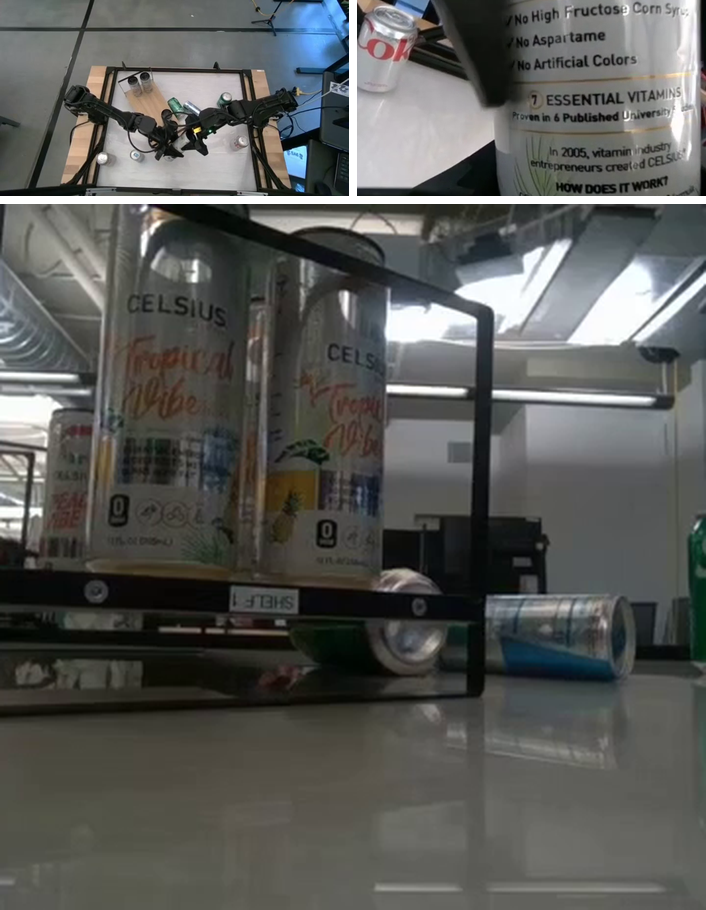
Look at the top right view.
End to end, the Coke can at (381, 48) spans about 5.0 inches.
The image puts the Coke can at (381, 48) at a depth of 13.5 inches.
